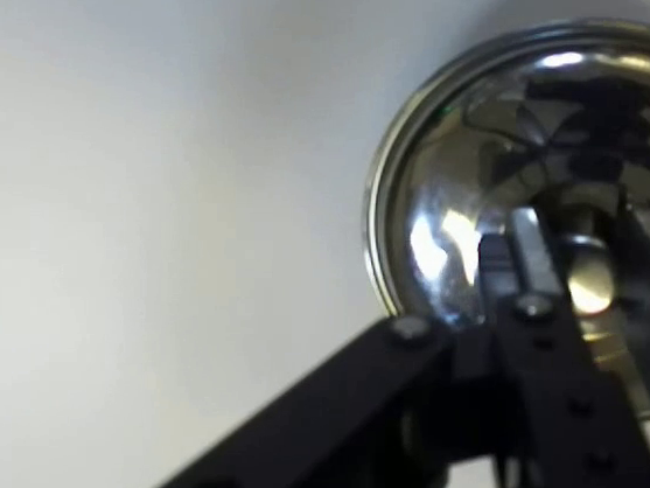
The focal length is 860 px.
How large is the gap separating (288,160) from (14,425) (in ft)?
0.35

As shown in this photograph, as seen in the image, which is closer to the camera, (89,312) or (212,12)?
(212,12)

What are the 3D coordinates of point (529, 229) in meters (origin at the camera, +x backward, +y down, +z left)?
(-0.159, -0.003, -0.039)

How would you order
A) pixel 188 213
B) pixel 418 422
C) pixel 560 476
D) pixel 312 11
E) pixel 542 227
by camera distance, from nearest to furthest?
pixel 560 476 → pixel 418 422 → pixel 542 227 → pixel 312 11 → pixel 188 213

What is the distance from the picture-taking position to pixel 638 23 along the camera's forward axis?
0.561ft

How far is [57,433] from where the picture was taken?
0.24m

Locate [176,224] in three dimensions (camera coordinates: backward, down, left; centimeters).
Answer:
(-21.4, -0.5, 3.6)

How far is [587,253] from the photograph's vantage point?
0.554 ft

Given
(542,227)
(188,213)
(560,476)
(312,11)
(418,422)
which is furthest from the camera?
(188,213)

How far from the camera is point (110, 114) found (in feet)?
0.67

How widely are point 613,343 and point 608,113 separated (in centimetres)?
4.9

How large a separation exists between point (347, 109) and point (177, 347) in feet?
0.25

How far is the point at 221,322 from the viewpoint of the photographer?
223 mm

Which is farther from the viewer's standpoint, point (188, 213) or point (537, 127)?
point (188, 213)

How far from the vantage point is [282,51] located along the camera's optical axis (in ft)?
0.64

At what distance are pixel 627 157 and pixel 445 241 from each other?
44mm

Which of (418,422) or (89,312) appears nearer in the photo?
(418,422)

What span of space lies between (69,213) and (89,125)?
2.3cm

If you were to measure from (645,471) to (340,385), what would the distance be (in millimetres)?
40

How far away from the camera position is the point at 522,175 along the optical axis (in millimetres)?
180

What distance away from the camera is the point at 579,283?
165 millimetres

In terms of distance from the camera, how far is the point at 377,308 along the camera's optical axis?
0.22 meters

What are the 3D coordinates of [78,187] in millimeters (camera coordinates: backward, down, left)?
(-214, -14, 58)
